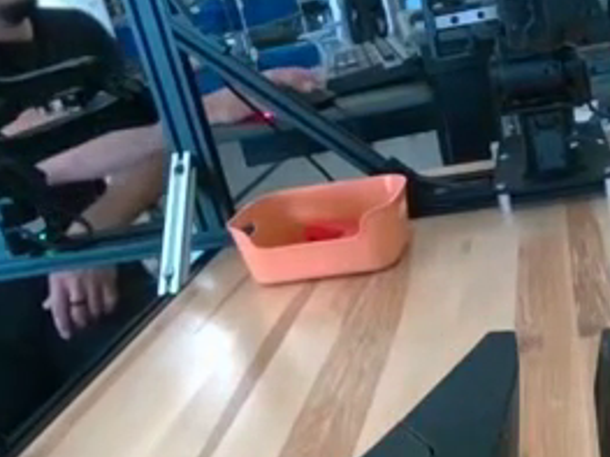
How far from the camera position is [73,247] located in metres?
0.891

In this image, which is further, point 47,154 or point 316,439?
point 47,154

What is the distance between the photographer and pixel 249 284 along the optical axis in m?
0.712

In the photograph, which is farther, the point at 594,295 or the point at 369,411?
the point at 594,295

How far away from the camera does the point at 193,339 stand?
0.627 meters

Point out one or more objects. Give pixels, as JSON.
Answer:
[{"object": "orange tray", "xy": [323, 226]}]

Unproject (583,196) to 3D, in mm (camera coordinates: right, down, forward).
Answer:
(273, -33, 704)

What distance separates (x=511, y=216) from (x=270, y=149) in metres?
0.370

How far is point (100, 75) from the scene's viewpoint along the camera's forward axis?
0.976 meters

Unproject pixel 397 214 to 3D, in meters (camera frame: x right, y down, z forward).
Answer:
(0.083, -0.012, 0.661)

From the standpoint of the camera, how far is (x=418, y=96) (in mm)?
1105

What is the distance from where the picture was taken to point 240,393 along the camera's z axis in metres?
0.522

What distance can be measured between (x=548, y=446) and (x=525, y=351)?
0.102m

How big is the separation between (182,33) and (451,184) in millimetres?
299

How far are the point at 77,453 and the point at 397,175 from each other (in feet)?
1.305

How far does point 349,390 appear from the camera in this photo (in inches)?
19.07

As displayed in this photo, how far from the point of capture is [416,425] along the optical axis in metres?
0.073

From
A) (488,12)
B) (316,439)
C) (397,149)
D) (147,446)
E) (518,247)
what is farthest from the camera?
(397,149)
